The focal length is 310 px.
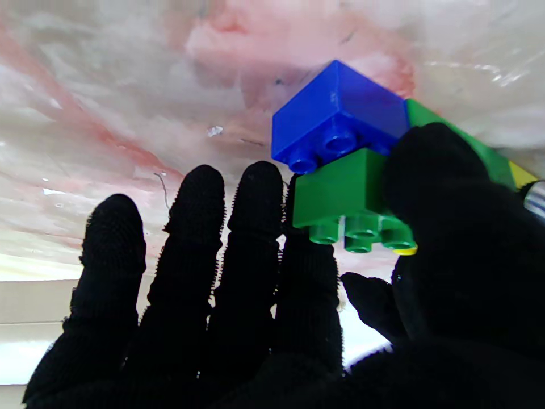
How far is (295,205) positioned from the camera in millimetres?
109

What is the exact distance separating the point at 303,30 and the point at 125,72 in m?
0.06

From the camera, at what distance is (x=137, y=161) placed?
149 mm

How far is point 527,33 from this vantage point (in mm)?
88

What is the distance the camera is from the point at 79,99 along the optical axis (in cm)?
10.8

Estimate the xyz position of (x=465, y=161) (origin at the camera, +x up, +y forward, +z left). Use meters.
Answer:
(0.010, 0.082, -0.046)

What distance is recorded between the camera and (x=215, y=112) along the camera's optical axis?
4.56 inches

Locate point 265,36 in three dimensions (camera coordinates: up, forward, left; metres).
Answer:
(0.047, 0.087, 0.002)

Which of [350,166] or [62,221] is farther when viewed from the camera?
[62,221]

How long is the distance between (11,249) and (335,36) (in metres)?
0.46

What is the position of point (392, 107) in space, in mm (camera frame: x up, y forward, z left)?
(29, 100, -35)

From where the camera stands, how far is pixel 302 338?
10.1 centimetres

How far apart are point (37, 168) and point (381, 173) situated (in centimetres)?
17.6

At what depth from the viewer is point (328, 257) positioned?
0.12 metres

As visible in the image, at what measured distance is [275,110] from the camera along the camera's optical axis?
114 millimetres

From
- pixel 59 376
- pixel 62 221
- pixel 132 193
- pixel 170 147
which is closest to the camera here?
pixel 59 376

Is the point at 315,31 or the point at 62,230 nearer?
the point at 315,31

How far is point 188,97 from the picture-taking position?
0.355 feet

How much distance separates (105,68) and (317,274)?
100 millimetres

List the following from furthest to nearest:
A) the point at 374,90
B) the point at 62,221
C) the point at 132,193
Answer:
the point at 62,221
the point at 132,193
the point at 374,90

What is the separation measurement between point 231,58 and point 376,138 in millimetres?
49

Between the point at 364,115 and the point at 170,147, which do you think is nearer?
the point at 364,115

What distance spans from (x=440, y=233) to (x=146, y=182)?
0.15 metres
